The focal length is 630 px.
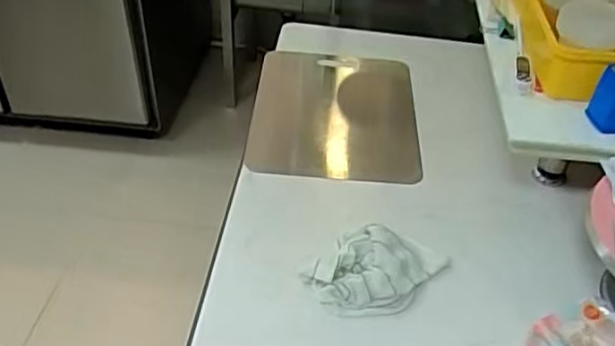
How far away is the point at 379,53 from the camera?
54.61 inches

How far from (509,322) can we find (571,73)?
1.320 feet

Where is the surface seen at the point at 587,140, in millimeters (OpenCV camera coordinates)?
(411, -48, 904)

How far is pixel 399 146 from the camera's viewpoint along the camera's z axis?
3.733 feet

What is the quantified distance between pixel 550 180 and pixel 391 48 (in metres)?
0.480

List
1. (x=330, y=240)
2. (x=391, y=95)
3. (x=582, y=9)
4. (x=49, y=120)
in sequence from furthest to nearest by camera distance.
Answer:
(x=49, y=120), (x=391, y=95), (x=582, y=9), (x=330, y=240)

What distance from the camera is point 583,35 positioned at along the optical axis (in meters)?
0.977

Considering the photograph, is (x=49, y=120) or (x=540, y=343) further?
(x=49, y=120)

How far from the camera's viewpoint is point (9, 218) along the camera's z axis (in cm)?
195.5

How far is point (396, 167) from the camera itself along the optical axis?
1.120 m

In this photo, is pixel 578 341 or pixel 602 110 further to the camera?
pixel 602 110

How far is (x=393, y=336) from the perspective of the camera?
78.7 cm

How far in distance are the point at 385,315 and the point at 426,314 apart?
5.5 cm

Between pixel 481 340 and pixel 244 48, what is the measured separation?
221.8 cm

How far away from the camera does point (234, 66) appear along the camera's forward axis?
289.0 cm

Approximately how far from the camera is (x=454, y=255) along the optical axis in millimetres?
915

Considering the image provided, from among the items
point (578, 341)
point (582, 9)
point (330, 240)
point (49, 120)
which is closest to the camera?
point (578, 341)

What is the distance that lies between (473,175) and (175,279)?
3.545 feet

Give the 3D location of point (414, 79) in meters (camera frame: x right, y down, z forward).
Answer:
(0.216, -0.188, 1.271)

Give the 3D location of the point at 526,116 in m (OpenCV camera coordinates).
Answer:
(0.338, -0.087, 0.955)

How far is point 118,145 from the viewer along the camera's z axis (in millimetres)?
2483

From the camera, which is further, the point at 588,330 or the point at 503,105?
the point at 503,105

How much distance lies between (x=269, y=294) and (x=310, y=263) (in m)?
0.069
